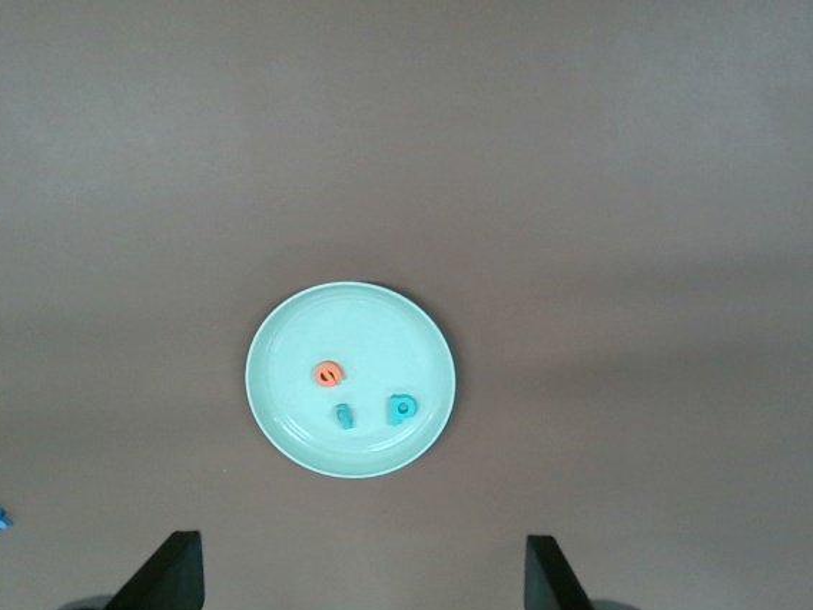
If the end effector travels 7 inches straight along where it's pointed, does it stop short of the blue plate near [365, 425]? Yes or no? yes
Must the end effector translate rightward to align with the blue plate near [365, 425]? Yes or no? no
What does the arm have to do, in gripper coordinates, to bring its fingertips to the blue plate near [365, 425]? left 1.0 inches; down 2.6 inches; forward 15.4 inches
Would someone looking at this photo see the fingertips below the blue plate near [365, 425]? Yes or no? yes
